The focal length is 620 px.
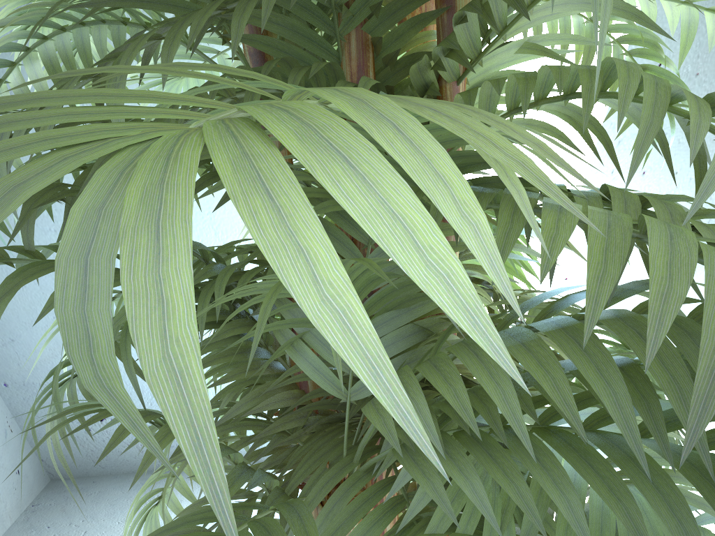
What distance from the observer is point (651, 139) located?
1.07ft

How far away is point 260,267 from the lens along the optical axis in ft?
1.55

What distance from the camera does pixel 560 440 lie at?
0.31 meters

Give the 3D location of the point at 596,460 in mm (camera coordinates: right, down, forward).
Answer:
(114, 91, 294)

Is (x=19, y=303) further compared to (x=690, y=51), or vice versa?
(x=19, y=303)

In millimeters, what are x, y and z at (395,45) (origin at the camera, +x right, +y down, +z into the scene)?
(31, -184, 511)

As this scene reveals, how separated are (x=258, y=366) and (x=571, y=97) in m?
0.33

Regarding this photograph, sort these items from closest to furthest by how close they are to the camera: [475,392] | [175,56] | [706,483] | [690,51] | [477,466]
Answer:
[706,483]
[475,392]
[477,466]
[175,56]
[690,51]

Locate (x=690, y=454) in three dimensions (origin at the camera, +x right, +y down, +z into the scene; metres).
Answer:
(0.15, 0.08, 0.28)

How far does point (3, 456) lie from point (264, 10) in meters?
2.12

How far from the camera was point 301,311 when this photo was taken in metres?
0.46

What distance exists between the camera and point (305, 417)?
544 mm

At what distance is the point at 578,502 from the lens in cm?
29

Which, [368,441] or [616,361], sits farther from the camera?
[368,441]

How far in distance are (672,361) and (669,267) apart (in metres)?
0.05

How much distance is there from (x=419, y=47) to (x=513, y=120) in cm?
13

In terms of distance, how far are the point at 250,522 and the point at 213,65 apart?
0.28 metres

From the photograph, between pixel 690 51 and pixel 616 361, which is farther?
pixel 690 51

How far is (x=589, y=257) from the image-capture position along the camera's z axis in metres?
0.25

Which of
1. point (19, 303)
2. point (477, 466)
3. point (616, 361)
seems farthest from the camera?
point (19, 303)

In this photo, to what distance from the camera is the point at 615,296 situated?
324mm

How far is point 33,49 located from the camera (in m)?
0.57

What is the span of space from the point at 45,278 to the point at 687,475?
5.79 ft
